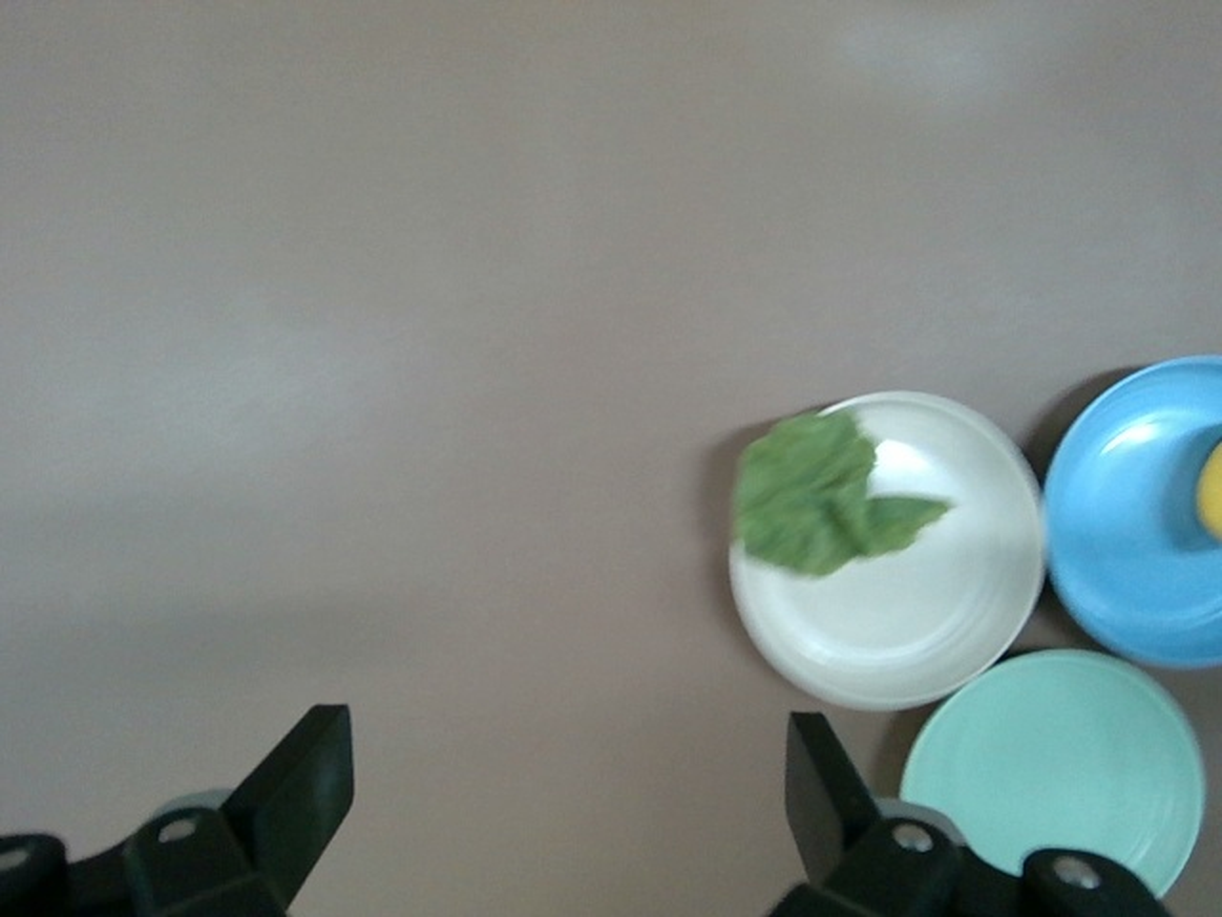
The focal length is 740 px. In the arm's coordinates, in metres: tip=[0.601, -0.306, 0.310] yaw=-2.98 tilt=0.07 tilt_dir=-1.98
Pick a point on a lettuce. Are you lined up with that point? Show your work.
Lettuce: pixel (812, 493)
Spot straight below the gripper: (584, 548)
Offset right in the image: about 0.143 m
Offset up in the image: about 0.034 m
Image right, in the arm's axes = (cos(yaw), sin(yaw)) = (cos(-2.98), sin(-2.98)) = (-0.987, -0.161)
Image up, in the arm's axes = (-sin(yaw), cos(yaw)) = (0.161, -0.987)
Move = offset right * image right + offset up * image up = 0.143 * (-0.987, -0.161) + 0.034 * (0.161, -0.987) = (-0.136, -0.057) m
New position = tip + move = (0.601, -0.306) + (-0.136, -0.057) = (0.465, -0.363) m
Distance to move = sqrt((-0.136)^2 + (-0.057)^2) = 0.147 m
Lined up (within 0.02 m)? 0.147 >= 0.02, so no
